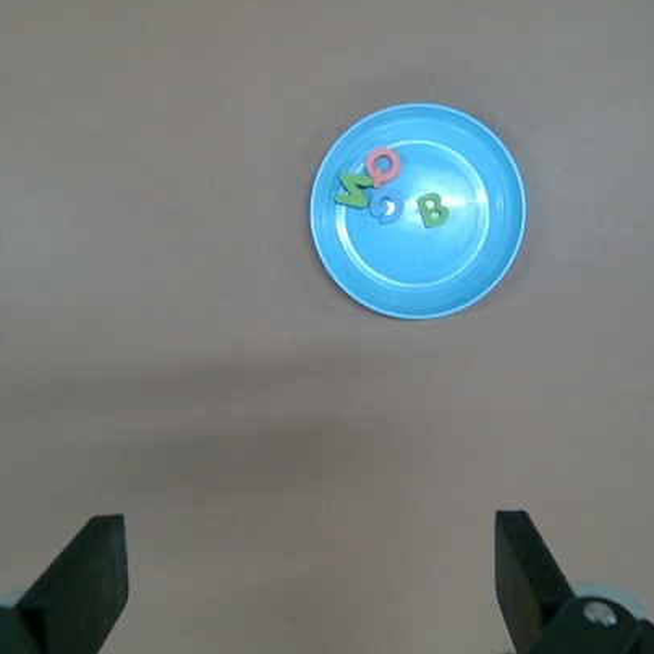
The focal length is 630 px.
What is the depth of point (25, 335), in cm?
63.3
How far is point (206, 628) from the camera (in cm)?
63.3
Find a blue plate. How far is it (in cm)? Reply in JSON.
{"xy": [418, 243], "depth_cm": 59.5}
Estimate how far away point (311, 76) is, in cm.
60.1
